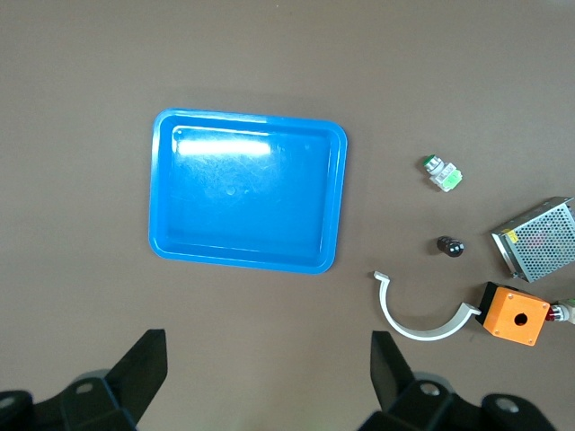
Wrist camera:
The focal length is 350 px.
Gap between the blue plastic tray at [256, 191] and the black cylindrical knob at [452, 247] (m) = 0.178 m
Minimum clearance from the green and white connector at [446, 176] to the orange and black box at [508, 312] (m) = 0.182 m
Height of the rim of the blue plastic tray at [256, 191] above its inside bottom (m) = 0.027 m
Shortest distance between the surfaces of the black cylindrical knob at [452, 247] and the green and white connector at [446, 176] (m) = 0.080 m
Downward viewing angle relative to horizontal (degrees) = 82°
